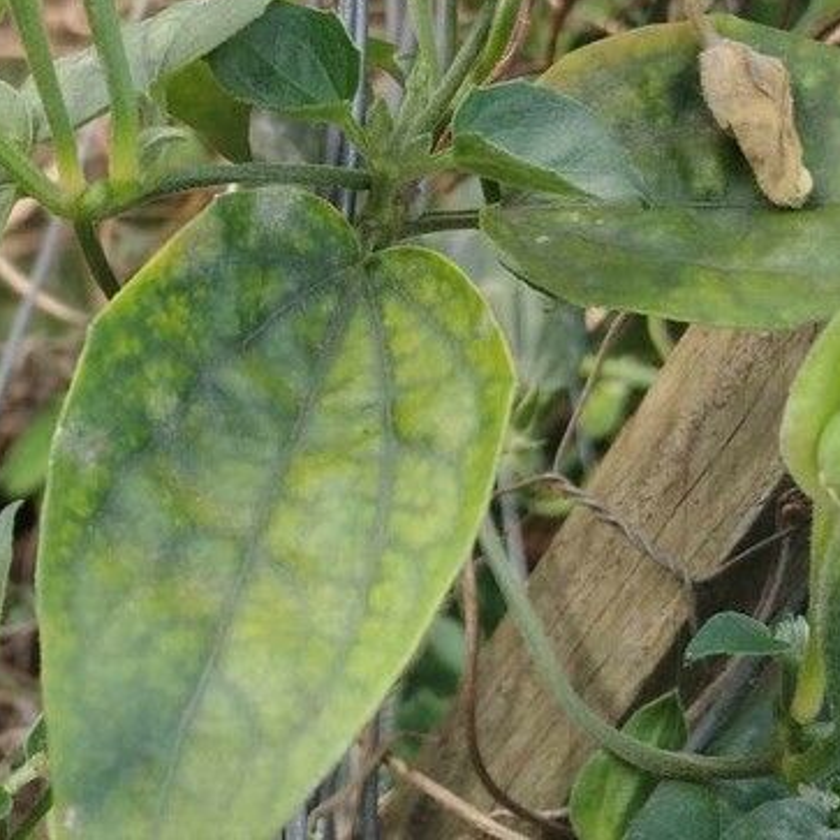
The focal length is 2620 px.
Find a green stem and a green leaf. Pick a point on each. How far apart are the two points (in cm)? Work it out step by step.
Green stem: pixel (107, 26), depth ≈ 32.7 cm
Green leaf: pixel (255, 514), depth ≈ 31.7 cm
Offset across the image ≈ 6.2 cm
Depth offset = 32.7 − 31.7 = 1.0 cm
Distance = √(offset across the image² + depth offset²) = √(6.2² + 1.0²) = 6.3 cm
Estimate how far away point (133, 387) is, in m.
0.323
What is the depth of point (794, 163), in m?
0.347
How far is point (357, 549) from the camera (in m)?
0.312
